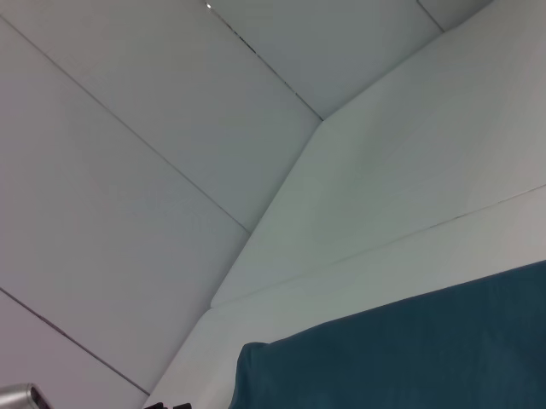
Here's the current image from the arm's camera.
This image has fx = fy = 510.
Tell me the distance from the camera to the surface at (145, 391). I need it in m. about 0.974 metres
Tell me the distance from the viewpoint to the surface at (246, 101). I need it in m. about 1.268 metres
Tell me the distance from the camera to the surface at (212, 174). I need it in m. about 1.167 metres
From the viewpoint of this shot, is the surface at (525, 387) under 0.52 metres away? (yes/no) yes
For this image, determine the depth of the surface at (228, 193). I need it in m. about 1.177 metres
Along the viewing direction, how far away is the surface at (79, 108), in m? about 1.049 metres
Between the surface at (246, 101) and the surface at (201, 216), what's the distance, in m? about 0.323 metres
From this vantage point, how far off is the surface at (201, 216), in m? about 1.132 metres
